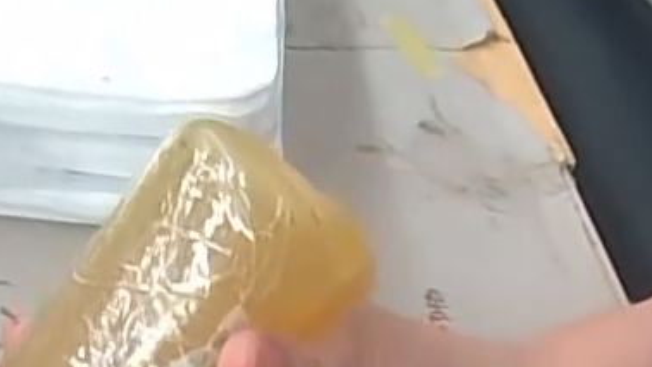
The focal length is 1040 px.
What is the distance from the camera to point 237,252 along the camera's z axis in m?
0.237

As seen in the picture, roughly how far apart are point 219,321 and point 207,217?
0.079 ft

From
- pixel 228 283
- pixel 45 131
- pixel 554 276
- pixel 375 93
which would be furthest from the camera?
pixel 375 93

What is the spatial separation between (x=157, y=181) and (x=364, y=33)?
1.000 ft

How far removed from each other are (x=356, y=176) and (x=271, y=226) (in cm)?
22.1

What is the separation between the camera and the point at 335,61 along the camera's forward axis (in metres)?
0.517

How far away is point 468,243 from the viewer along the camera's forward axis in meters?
0.437

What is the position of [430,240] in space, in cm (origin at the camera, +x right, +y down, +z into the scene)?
(4.2, 2.3, 43.4)

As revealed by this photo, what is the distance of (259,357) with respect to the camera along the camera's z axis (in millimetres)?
232

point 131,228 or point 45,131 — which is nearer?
point 131,228

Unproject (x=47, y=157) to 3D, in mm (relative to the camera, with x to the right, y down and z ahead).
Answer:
(-107, -10, 391)

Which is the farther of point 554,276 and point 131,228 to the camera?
point 554,276

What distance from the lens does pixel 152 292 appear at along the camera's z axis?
238mm

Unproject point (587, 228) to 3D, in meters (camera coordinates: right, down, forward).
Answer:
(0.110, 0.019, 0.452)

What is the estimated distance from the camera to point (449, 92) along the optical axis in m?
0.508

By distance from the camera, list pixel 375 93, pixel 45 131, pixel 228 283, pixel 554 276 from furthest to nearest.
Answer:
pixel 375 93 → pixel 554 276 → pixel 45 131 → pixel 228 283

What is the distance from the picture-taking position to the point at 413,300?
0.414 meters

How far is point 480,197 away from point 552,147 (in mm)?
48

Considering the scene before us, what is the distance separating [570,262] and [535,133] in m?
0.077

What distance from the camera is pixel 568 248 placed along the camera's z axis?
17.33 inches

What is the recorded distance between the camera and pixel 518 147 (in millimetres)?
481

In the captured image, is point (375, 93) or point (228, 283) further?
point (375, 93)

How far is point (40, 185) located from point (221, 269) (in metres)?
0.185
